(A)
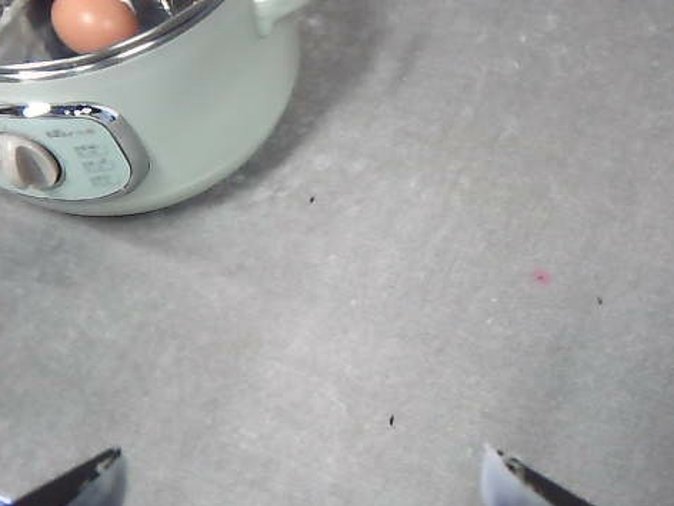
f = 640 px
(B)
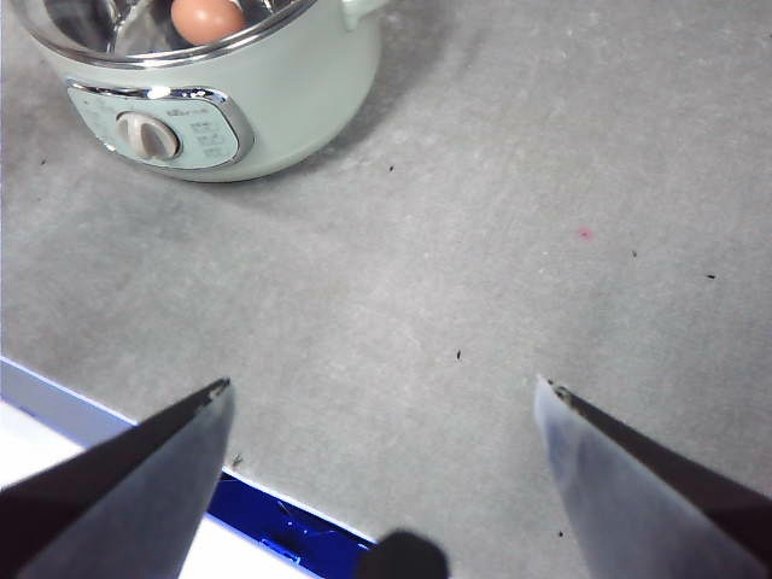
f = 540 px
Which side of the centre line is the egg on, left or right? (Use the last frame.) left
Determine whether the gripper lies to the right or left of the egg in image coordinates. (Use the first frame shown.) right
